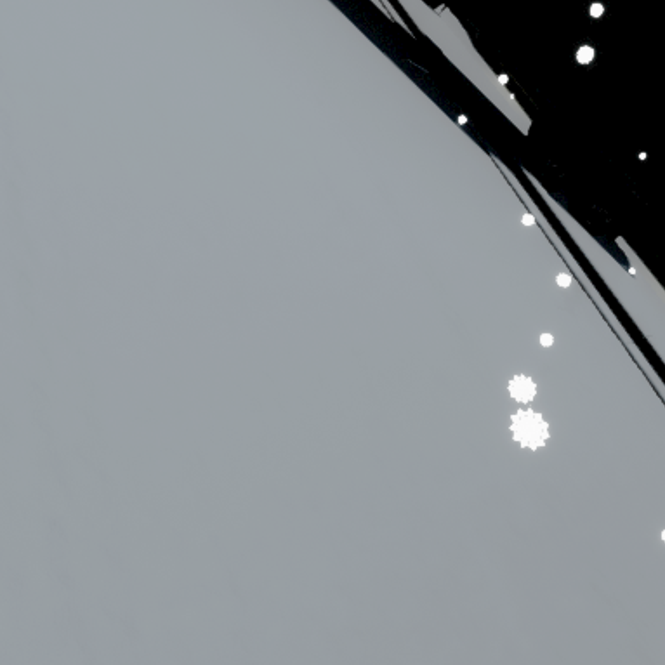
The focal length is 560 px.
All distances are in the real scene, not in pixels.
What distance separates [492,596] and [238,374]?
2145 millimetres

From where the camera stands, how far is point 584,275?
900 centimetres

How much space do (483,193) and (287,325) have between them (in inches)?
226

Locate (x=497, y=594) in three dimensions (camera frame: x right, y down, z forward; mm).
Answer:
(1085, 1673, 3680)

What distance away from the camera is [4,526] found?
7.71ft

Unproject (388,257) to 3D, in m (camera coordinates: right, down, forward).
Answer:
(0.57, -0.76, 5.40)

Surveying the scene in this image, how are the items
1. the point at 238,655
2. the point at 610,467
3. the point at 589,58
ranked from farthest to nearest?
the point at 610,467
the point at 589,58
the point at 238,655

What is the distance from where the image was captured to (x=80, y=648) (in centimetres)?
228

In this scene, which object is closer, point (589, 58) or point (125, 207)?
point (125, 207)

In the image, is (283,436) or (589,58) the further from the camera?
(589,58)

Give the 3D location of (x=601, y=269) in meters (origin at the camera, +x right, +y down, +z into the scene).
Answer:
(4.62, -1.09, 9.03)

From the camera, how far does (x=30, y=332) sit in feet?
9.31

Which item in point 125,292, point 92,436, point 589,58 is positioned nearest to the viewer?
point 92,436

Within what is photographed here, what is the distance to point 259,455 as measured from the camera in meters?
3.21

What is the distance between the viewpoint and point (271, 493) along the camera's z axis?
3.12 m

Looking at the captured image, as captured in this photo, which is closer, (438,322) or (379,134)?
(438,322)

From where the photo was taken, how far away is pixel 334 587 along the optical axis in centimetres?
302

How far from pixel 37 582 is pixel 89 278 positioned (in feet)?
5.10

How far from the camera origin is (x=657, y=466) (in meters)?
6.40

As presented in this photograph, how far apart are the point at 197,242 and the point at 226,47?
10.6ft

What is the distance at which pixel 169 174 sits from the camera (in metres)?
4.13

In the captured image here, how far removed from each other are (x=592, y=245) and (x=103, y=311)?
9.18 m

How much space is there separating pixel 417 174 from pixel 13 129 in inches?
194
